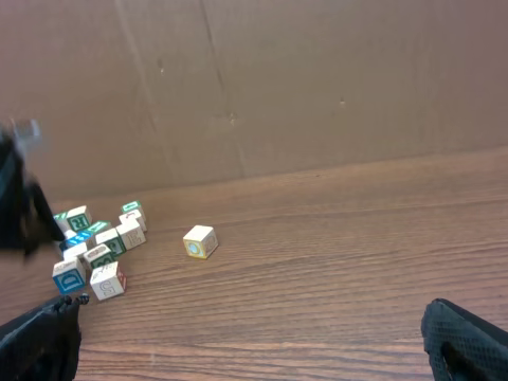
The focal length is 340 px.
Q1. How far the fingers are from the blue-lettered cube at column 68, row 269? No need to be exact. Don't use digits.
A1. seventeen inches

